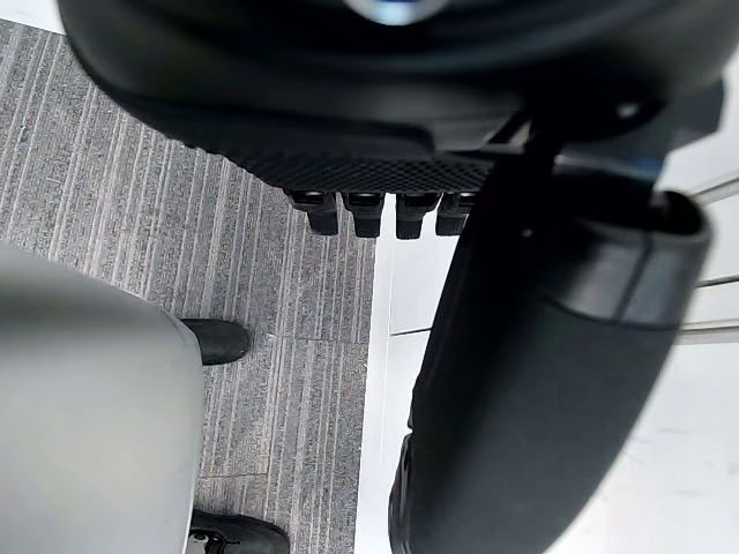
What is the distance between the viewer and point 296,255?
2.039 ft

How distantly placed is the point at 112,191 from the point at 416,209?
624 millimetres

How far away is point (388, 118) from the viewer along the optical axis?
0.049m

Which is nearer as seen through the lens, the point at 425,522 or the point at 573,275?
the point at 573,275

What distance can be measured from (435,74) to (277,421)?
60.3cm

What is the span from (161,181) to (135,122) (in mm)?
107

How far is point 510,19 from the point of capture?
38mm

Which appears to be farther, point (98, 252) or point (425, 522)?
point (98, 252)

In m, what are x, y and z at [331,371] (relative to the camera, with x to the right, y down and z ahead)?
(-0.094, 0.140, 0.610)

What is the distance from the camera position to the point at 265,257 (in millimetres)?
602

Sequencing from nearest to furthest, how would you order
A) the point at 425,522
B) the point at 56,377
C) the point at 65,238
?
the point at 425,522 → the point at 56,377 → the point at 65,238

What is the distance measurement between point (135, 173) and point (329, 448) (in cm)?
55.2

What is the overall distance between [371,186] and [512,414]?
0.058 metres

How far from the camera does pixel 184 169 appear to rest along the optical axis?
1.902 ft

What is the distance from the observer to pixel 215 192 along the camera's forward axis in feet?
1.939

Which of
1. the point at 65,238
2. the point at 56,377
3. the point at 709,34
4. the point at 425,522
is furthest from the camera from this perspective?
the point at 65,238

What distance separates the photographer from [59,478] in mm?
89

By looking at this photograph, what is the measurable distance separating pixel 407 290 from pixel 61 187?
546 millimetres

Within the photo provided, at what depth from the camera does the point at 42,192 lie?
508mm

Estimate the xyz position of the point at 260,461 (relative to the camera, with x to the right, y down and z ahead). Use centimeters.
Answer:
(-19.8, 26.9, 54.6)

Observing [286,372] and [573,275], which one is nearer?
[573,275]

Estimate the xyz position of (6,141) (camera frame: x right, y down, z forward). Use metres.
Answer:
(-0.571, -0.227, 0.501)

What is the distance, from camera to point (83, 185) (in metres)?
0.527
